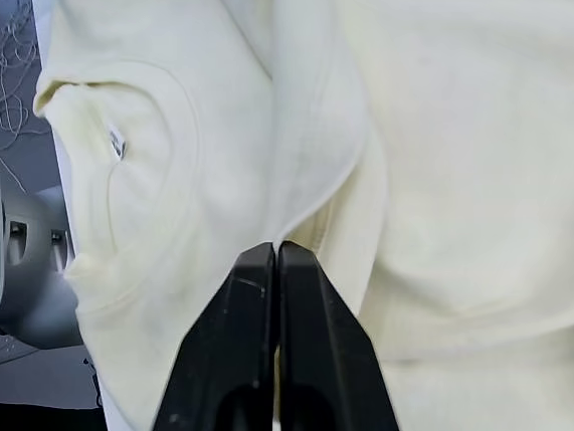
Hey, which is nearer the camera, the surface at 351,268 or the collar at 151,174?
Answer: the surface at 351,268
What's the depth of the surface at 123,339 in this frame?
Answer: 0.133 m
In three-dimensional space, how far apart are the surface at 516,345 and the collar at 151,174?
Answer: 0.163 m
How far off is the surface at 136,115 from whoever took this picture?
Answer: 0.167 m
Work out how far the surface at 94,100 is from the camera's viewpoint.
Answer: 0.176 m
please estimate depth for the surface at 433,178
Answer: 0.109 m
Camera-to-surface at 516,345 range?
Answer: 0.093 m
In three-dimensional space, how far apart are the surface at 433,178 and the surface at 351,268?
Answer: 0.044 m
